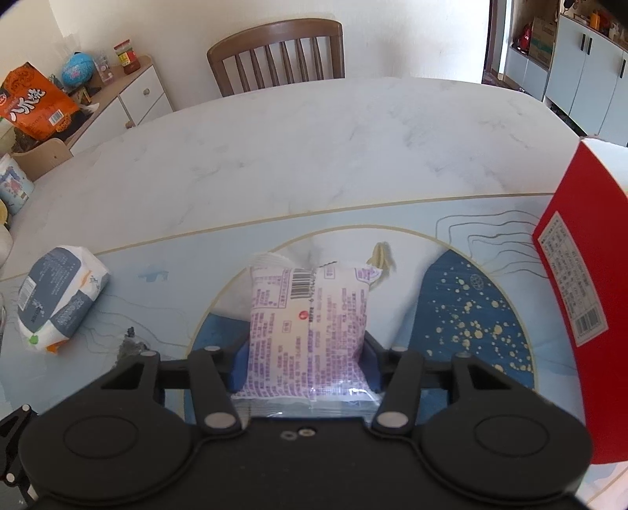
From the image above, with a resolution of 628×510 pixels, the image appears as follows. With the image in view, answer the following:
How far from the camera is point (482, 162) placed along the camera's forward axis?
0.262 metres

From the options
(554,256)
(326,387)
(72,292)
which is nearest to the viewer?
(326,387)

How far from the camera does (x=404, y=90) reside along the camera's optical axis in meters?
0.363

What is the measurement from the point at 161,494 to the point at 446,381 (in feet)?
0.275

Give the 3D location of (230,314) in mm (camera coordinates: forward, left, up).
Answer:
(210, 57, -34)

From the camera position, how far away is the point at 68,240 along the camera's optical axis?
302mm

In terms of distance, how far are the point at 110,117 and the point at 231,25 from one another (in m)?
0.526

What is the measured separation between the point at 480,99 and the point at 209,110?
1.422ft

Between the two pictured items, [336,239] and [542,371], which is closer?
[542,371]

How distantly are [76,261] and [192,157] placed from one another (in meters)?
0.193

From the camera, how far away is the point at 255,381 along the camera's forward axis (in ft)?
0.386

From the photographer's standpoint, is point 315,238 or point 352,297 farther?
point 315,238

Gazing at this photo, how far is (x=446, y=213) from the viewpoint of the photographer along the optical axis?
0.232 meters

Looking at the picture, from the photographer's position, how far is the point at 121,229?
286 mm

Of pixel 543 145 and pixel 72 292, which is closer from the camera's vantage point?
pixel 72 292

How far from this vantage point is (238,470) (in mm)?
42

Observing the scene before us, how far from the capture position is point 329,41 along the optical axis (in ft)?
2.526

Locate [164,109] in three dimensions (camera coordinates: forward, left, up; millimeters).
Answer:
(901, 545, 606)

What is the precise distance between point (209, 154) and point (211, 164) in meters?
0.025

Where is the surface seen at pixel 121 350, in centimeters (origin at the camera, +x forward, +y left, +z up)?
(19.3, 14.8, -6.5)

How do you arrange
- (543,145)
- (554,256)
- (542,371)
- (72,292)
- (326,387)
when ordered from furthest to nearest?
(543,145)
(72,292)
(554,256)
(542,371)
(326,387)

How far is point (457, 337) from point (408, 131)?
0.802 feet

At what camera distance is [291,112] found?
357mm
